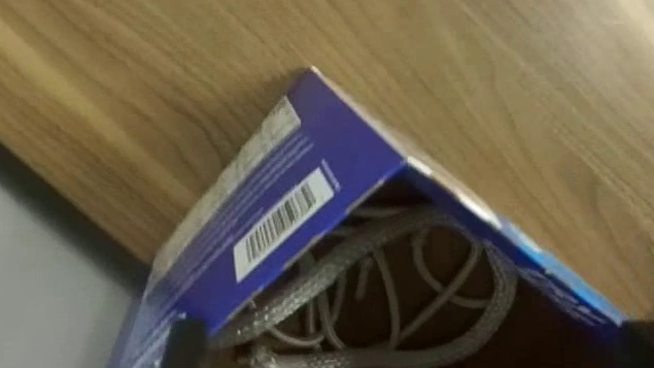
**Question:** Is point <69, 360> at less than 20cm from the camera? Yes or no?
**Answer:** No

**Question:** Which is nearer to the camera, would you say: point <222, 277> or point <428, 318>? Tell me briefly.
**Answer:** It looks like point <222, 277> is nearer.

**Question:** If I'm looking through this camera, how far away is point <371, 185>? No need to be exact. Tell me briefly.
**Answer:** That's 24cm.

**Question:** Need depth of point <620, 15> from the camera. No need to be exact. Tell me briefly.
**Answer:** Roughly 48cm.

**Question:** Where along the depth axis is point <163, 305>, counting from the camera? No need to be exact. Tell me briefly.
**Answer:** Maybe 32cm.

